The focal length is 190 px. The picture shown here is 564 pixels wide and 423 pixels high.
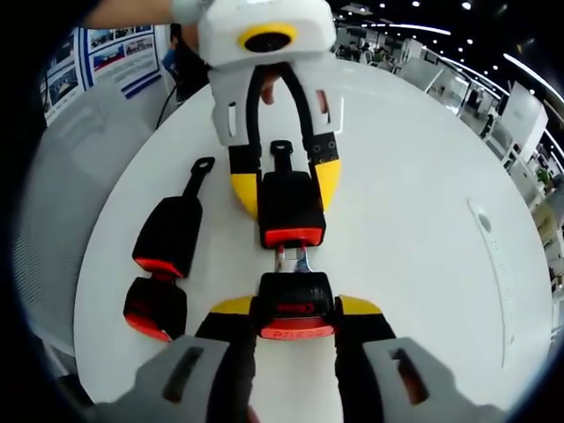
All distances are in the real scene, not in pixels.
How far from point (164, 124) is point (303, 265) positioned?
1.349ft

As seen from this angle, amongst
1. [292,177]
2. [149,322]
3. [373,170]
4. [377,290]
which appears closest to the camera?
[149,322]

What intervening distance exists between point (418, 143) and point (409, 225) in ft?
0.763

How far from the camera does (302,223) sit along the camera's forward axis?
0.455 feet

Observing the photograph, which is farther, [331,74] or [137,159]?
[137,159]

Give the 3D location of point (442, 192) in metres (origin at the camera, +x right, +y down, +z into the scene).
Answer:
(0.234, -0.035, 0.210)

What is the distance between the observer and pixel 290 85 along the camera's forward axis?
11.9cm

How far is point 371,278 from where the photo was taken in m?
0.142

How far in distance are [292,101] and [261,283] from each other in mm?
373

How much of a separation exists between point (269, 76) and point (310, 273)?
0.522 ft

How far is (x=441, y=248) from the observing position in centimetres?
15.7

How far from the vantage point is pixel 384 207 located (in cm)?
18.7

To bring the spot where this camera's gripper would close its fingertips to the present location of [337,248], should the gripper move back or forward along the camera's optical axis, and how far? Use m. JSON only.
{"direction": "forward", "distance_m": 0.033}

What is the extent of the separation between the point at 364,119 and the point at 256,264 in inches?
13.44

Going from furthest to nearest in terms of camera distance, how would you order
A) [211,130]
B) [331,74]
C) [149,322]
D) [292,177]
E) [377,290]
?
1. [211,130]
2. [292,177]
3. [377,290]
4. [331,74]
5. [149,322]

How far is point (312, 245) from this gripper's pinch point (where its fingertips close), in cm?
4.9

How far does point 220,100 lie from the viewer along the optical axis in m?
0.112

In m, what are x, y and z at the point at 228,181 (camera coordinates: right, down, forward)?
(-0.068, -0.039, 0.203)

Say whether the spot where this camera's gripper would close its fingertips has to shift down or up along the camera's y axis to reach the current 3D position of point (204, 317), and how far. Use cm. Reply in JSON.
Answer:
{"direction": "down", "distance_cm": 1.8}

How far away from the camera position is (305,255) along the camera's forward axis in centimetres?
14.5

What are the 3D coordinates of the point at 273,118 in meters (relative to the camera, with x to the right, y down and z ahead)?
(-0.026, -0.171, 0.298)

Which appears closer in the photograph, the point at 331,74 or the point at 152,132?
the point at 331,74

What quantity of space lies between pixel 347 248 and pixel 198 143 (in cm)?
25.8

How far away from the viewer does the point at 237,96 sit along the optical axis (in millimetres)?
112

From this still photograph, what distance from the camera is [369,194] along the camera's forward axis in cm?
19.8

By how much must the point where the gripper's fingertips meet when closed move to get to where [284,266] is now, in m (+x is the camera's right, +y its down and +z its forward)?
(-0.007, -0.022, 0.014)

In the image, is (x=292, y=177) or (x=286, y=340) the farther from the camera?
(x=292, y=177)
